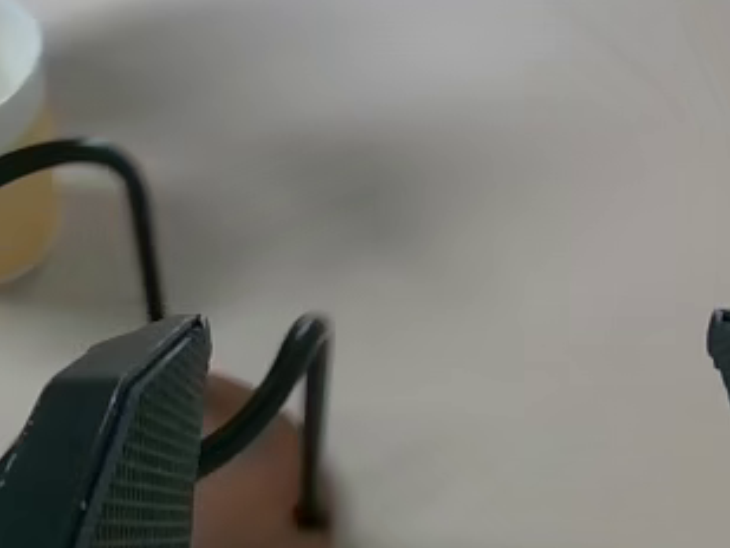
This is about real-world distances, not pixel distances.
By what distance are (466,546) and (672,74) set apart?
24.9 cm

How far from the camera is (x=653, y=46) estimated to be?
1.436ft

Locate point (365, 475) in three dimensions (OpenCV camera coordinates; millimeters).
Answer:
(0, 64, 300)

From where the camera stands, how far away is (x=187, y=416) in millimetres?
93

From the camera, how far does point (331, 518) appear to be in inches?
11.42

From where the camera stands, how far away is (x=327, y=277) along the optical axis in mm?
342

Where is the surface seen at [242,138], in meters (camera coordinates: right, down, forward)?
(-0.050, -0.055, 0.379)

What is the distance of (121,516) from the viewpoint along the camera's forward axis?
0.071 m

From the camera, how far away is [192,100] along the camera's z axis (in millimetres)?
389

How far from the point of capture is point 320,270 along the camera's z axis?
0.344m

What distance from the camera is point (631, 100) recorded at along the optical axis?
0.414 metres

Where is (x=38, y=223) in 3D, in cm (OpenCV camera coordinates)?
(-10.9, -1.7, 31.1)

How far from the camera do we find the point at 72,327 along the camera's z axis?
0.325 meters

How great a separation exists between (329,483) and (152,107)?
17.8 centimetres
